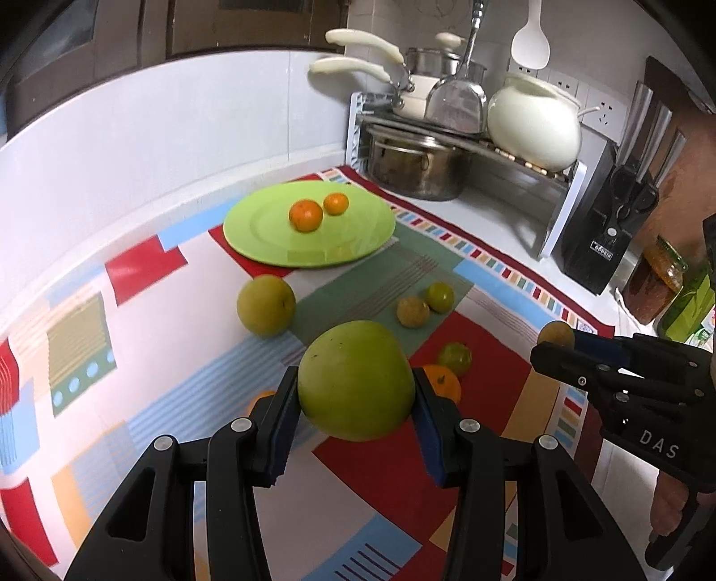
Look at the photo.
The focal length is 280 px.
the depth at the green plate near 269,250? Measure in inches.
11.4 in
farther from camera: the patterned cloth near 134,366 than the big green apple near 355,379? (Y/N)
Y
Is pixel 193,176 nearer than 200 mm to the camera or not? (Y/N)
N
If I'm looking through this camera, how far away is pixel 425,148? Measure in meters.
0.369 m
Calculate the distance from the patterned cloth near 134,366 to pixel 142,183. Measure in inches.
9.3 in
